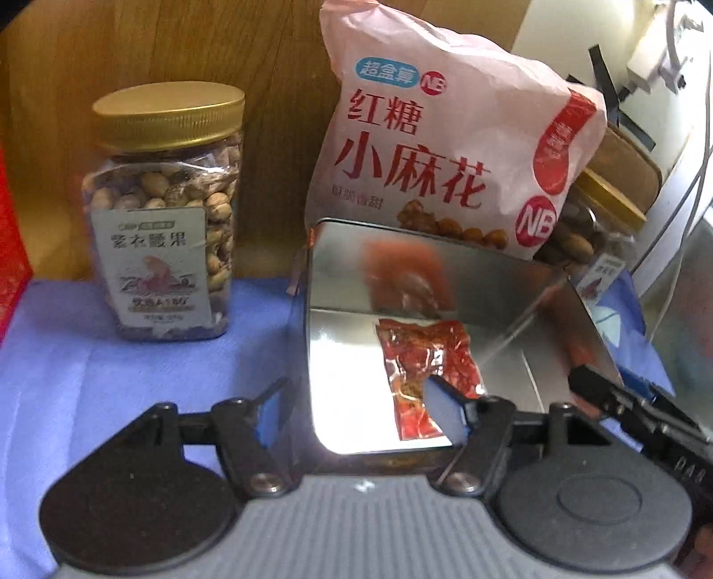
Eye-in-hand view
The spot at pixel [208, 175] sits 0.142 metres from the camera.
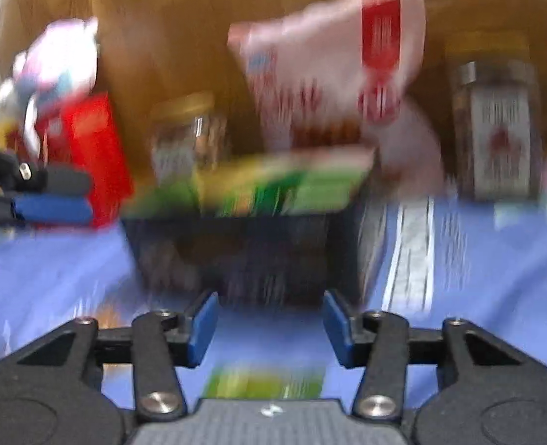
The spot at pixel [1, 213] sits 0.207 metres from the camera.
